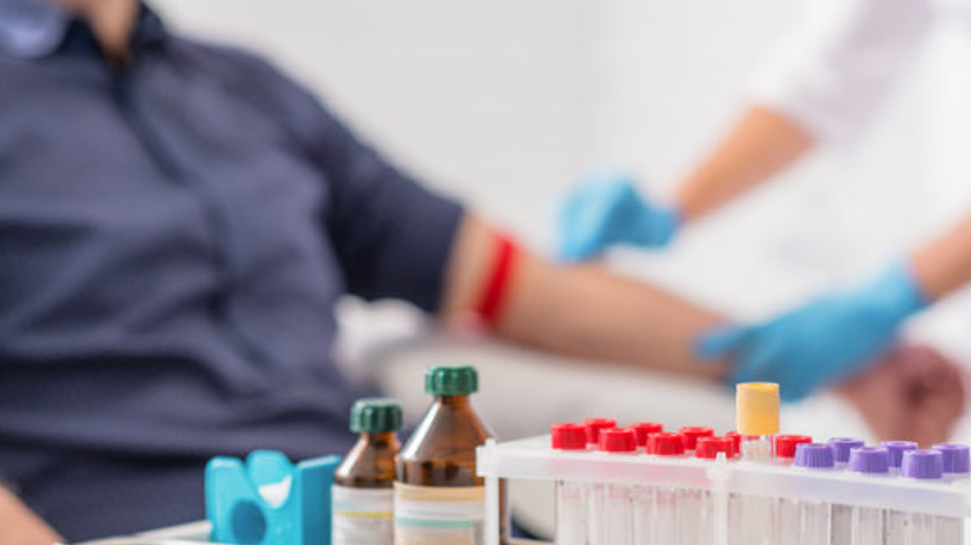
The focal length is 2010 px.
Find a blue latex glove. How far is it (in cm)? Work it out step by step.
Pixel: (820, 336)
Opposite edges: (700, 356), (925, 298)
Apparent size = sqrt((925 - 700)^2 + (356 - 298)^2) = 232 px
Physical size ≈ 21.0 cm
Distance from the camera = focal length * physical size / apparent size = 2010 * 21.0 / 232 = 181.9 cm
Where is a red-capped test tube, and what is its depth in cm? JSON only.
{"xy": [707, 518], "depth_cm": 95.0}
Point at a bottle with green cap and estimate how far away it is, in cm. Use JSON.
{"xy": [443, 484], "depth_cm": 103.7}
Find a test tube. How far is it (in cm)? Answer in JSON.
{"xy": [758, 506], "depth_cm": 93.9}
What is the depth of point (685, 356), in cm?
187.6
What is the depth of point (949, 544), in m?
0.908
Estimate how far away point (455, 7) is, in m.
2.530
